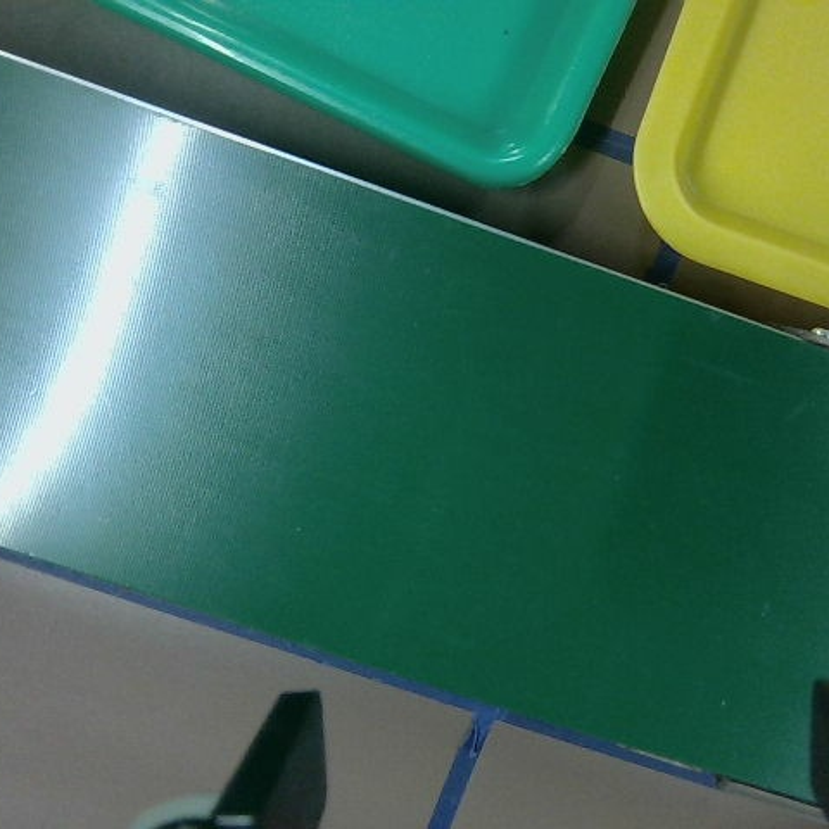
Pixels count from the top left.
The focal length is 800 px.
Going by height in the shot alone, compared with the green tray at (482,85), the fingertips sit lower.
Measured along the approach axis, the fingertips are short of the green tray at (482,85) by 6 inches.
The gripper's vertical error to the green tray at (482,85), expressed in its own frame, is 6 inches up.
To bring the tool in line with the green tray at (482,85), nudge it left.
